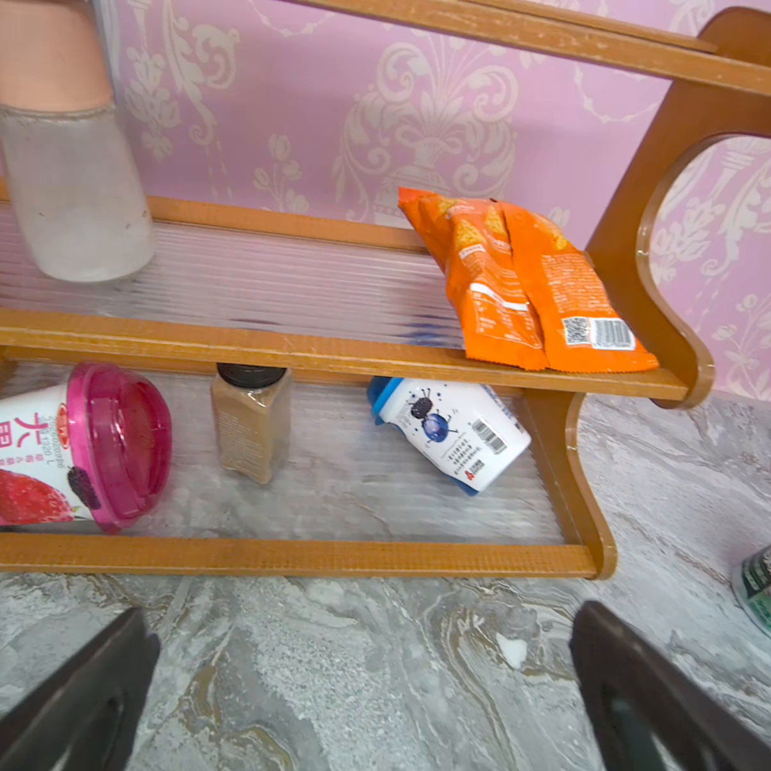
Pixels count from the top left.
Input: does the gripper need to shift right to line up with the pink-lidded cup @ (x=58, y=453)
True or false?
Output: False.
Input: Determine, in the wrist camera frame, whether the TCP must shift up or down to point straight at the orange snack packet @ (x=461, y=226).
Output: Shift up, then it points at the orange snack packet @ (x=461, y=226).
Input: To center the gripper's aim on the wooden rack @ (x=770, y=76), which vertical direction in the camera picture?
Output: I'd say up.
Input: How far in front of the end effector tip, along its axis, is the pink-lidded cup @ (x=58, y=453)? Round it.
Output: Approximately 5 inches.
Input: How far does the orange snack packet @ (x=461, y=226) lie from the point of view of this shot? Round it.
Output: It's about 10 inches away.
Input: Determine the left-right offset of the wooden rack @ (x=770, y=76) from the fingertips. Round it.
Output: That's 7 inches to the right.
